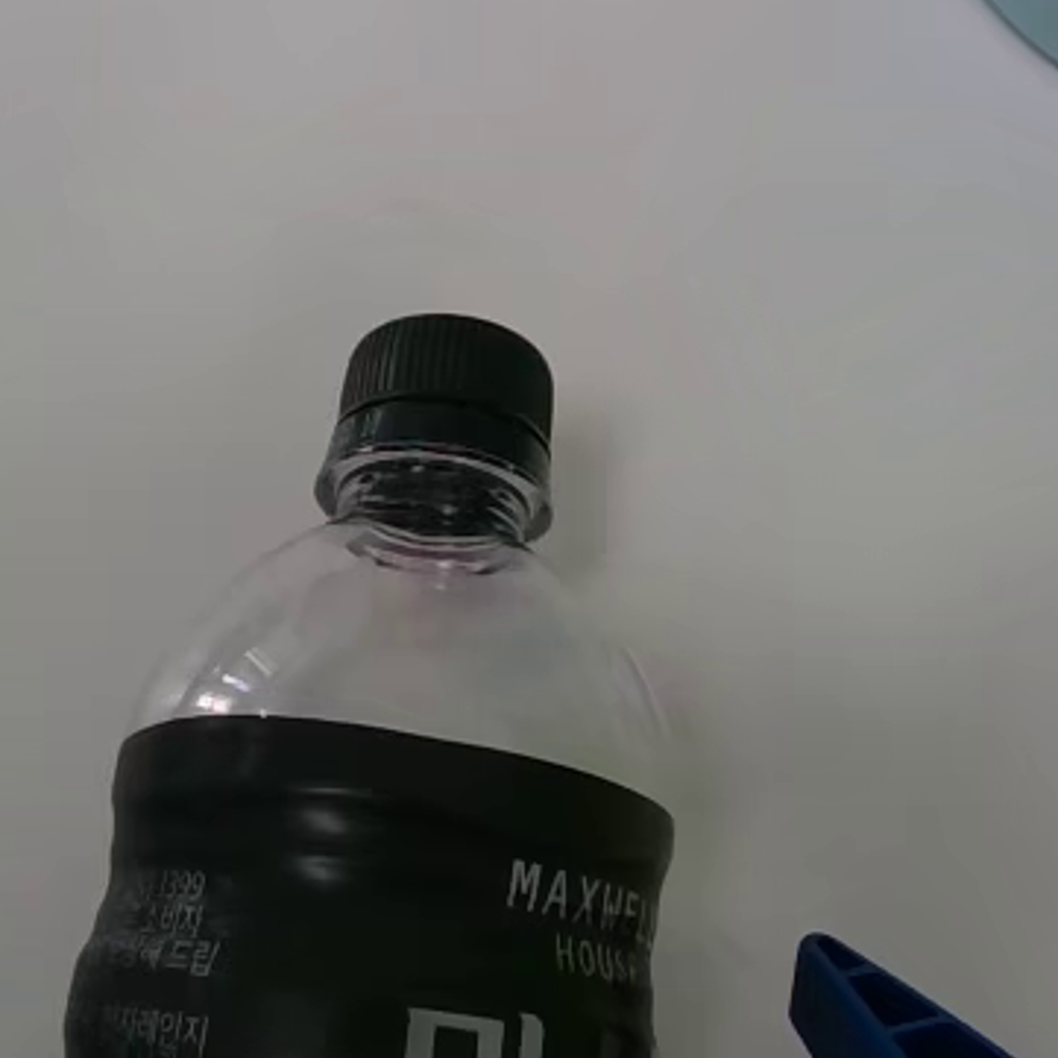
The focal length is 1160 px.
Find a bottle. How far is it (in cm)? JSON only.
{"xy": [359, 1033], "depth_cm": 10.5}
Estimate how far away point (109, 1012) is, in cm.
11.7
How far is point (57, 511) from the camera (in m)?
0.210
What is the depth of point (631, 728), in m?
0.179
